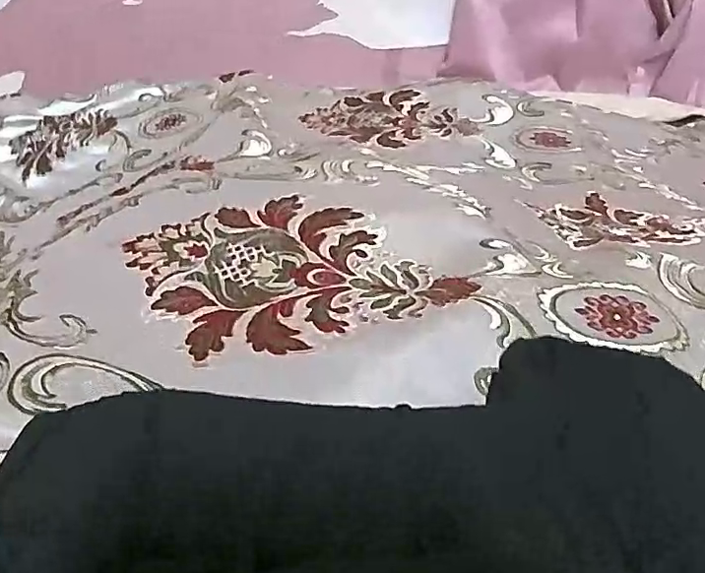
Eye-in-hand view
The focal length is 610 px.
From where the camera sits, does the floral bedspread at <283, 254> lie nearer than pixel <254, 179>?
Yes.
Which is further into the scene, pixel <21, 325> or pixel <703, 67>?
pixel <703, 67>
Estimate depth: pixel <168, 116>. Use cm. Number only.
72
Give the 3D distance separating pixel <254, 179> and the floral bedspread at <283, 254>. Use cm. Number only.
11
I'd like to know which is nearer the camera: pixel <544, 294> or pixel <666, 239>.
pixel <544, 294>
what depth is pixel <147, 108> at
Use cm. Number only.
75
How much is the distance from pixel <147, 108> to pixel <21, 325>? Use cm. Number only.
55
